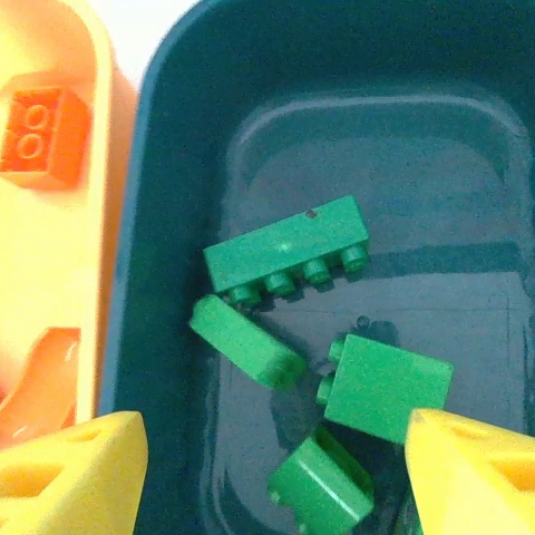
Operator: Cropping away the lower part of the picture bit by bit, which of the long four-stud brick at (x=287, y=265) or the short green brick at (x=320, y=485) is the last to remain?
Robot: the long four-stud brick
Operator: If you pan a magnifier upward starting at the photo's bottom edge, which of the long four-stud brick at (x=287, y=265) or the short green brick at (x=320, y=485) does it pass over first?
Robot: the short green brick
